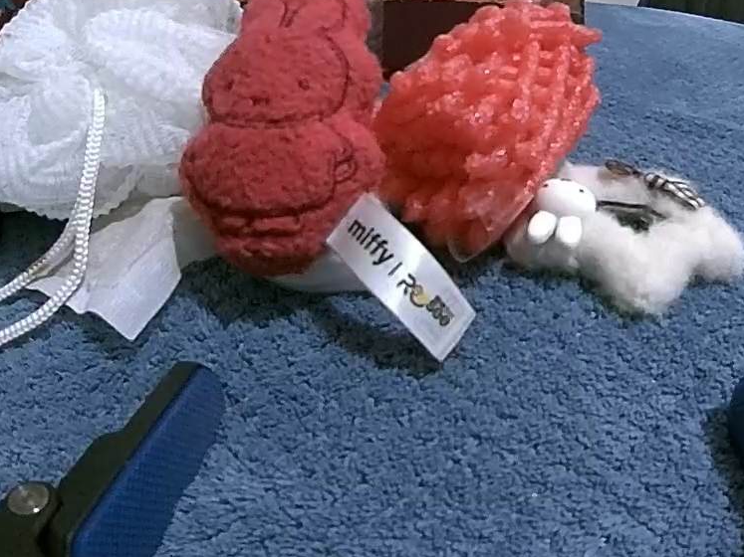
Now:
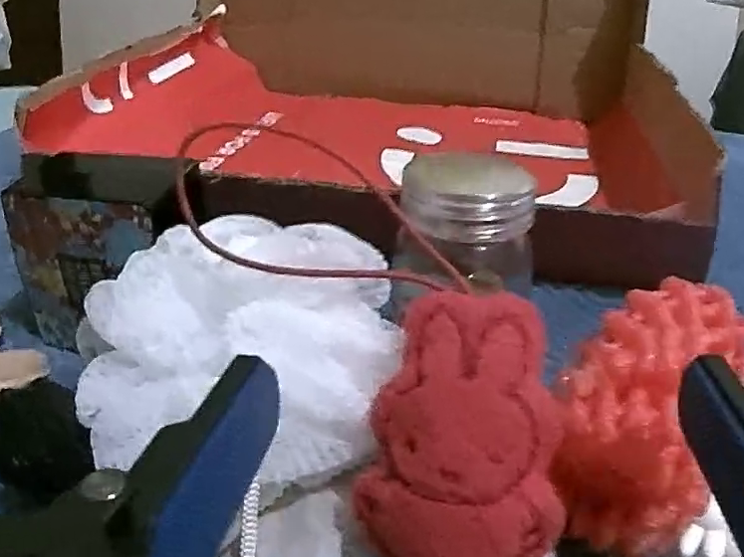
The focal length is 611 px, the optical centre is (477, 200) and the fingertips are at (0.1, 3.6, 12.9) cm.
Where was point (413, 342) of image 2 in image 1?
[245, 20]
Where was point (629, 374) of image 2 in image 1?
[455, 49]
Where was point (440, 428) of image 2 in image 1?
[254, 64]
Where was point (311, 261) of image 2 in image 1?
out of view
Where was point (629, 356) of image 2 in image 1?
[458, 41]
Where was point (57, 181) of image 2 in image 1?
out of view
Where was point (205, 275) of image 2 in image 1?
[76, 1]
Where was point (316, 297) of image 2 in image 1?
[170, 9]
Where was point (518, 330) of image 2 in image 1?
[338, 0]
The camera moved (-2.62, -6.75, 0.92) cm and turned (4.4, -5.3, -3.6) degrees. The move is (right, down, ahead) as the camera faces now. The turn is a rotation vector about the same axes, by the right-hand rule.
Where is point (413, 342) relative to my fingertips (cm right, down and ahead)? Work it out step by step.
Match in image 1: (245, 20)
Lens distortion: significant, but it mostly cancels in the depth
With the camera's turn undone = (245, 20) rotated by (-4.4, 5.3, 3.6) degrees = (321, 63)
Parallax in y = 63 − 342 = -279 px
Pixels from centre = 63 − 200 = -137 px
Depth = (focal length × move down − pixels from centre × move ahead) ÷ parallax = (611 × (-6.75) − (-137) × 0.92) ÷ (-279) = (-4124.25 − (-126.04)) ÷ (-279) = -3998.21 ÷ (-279) = 14.3 cm
Right of the camera = (x − centre x) × depth ÷ focal length = (413 − 477) × 14.3 ÷ 611 = -1.5 cm
Down from the camera = (y − centre y) × depth ÷ focal length = (342 − 200) × 14.3 ÷ 611 = 3.3 cm
Offset = (right, down, depth) − fingertips = (-1.5, 3.3, 14.3) − (0.1, 3.6, 12.9) = (-1.6, -0.3, 1.4) cm
Is that point where the fingertips would close? maybe
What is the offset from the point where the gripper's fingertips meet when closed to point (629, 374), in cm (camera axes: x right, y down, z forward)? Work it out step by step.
Match in image 1: (455, 49)
Lens distortion: small
With the camera's turn undone = (455, 49) rotated by (-4.4, 5.3, 3.6) degrees = (519, 98)
Parallax in y = 98 − 374 = -276 px
Pixels from centre = 98 − 200 = -102 px
Depth = (focal length × move down − pixels from centre × move ahead) ÷ parallax = (611 × (-6.75) − (-102) × 0.92) ÷ (-276) = (-4124.25 − (-93.84)) ÷ (-276) = -4030.41 ÷ (-276) = 14.6 cm
Right of the camera ≈ 3.8 cm
Down from the camera ≈ 4.4 cm
Offset = (right, down, depth) − fingertips = (3.8, 4.4, 14.6) − (0.1, 3.6, 12.9) = (3.7, 0.8, 1.7) cm
Is that point where the fingertips would close? maybe
